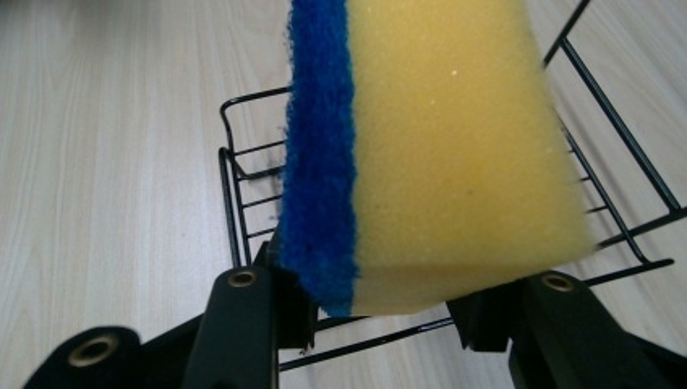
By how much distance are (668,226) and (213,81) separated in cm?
32.8

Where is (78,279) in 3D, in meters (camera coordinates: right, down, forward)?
(-0.171, 0.055, 0.226)

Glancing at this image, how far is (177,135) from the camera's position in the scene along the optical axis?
26.5cm

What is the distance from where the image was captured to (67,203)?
24.9 cm

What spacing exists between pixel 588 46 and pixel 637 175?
11.0 cm

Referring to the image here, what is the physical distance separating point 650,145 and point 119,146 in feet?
1.23

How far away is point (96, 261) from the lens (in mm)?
230

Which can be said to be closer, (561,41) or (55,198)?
(561,41)

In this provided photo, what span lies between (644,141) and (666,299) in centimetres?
10.3

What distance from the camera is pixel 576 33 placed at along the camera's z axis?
0.27 meters

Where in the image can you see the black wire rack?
(245, 185)

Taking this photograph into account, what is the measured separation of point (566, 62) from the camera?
0.26 m

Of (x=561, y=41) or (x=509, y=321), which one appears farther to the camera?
(x=561, y=41)

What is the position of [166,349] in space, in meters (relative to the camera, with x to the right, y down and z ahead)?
(-0.032, 0.028, 0.064)

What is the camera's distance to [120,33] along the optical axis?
314mm

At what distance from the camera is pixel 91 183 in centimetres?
25.4

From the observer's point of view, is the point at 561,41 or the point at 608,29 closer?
the point at 561,41

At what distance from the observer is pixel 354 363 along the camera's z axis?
19.5 centimetres
